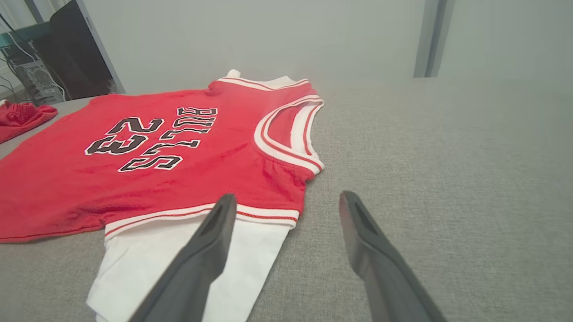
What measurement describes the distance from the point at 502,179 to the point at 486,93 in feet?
0.666

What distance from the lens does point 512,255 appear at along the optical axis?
0.159m

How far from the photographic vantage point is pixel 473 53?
0.653 metres

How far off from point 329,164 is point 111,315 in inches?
7.74

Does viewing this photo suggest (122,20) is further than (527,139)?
Yes

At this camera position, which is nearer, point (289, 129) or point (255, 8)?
point (289, 129)

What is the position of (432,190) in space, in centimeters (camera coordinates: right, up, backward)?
(11.8, -2.4, -20.8)

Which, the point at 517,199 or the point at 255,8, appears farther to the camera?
the point at 255,8

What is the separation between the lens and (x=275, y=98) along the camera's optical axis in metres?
0.365

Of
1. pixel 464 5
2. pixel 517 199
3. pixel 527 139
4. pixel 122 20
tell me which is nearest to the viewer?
pixel 517 199

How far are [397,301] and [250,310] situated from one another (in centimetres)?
11.7

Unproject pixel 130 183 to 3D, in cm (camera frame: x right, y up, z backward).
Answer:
(-15.1, -2.2, -24.5)

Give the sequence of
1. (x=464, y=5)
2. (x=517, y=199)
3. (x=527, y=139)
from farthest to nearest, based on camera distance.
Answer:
(x=464, y=5) → (x=527, y=139) → (x=517, y=199)

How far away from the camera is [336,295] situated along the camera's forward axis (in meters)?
0.156

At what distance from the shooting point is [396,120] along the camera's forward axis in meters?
0.300

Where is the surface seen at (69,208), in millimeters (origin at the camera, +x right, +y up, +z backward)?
(-195, -43, -225)

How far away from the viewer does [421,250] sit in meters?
0.169

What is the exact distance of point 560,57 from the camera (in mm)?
623

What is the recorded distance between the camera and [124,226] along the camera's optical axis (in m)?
0.202

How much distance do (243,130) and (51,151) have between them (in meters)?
0.260

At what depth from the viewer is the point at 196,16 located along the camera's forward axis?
2.282 feet

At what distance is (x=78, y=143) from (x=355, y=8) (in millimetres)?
649
